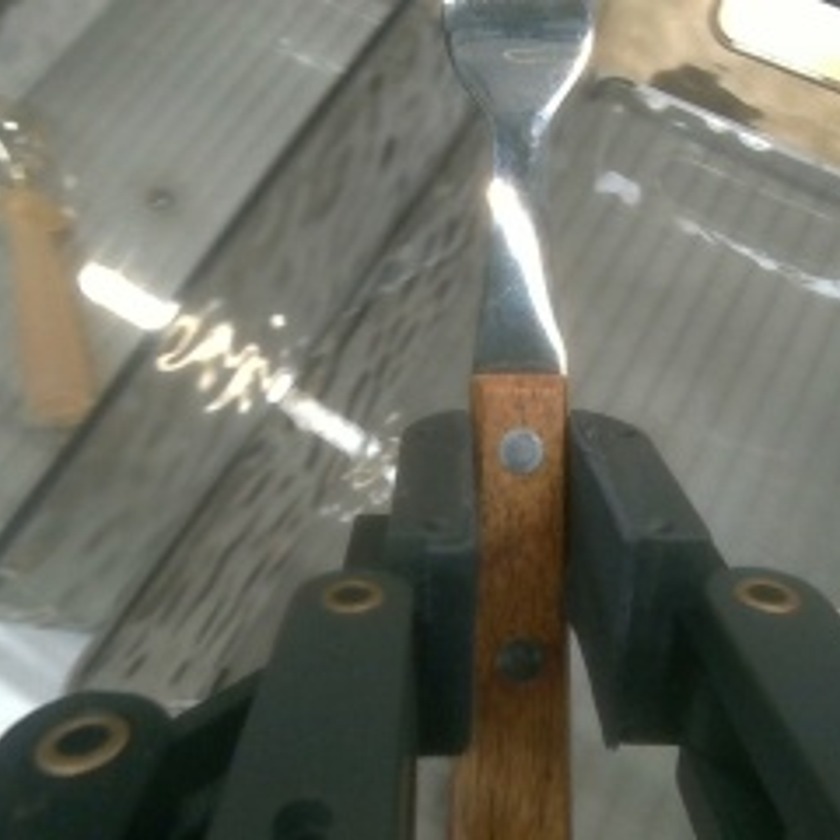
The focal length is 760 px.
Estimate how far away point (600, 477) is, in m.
0.08
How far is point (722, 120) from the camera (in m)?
0.27
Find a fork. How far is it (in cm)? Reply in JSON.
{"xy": [516, 40], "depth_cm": 9.5}
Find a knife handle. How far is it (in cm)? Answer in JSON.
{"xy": [57, 369], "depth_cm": 24.2}
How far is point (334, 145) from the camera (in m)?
0.20
